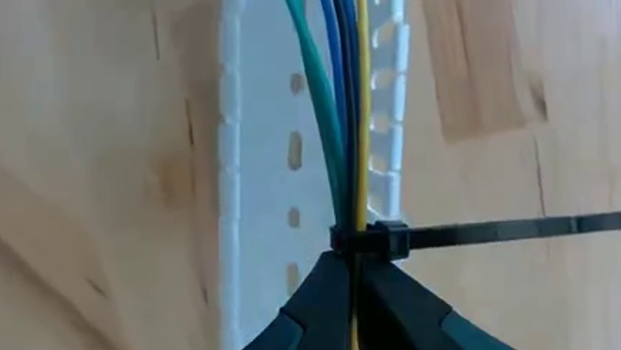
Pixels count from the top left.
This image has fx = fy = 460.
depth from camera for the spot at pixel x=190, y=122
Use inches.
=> 6.7 in from the camera.
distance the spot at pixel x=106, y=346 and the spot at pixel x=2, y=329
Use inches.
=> Roughly 1.5 in.
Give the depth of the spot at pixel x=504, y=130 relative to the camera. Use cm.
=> Its depth is about 19.1 cm.
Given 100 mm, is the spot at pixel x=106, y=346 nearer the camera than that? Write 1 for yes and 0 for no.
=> 0
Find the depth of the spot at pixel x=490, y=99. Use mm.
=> I'd say 187 mm.
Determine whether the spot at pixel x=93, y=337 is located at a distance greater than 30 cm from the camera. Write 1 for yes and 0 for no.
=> 0
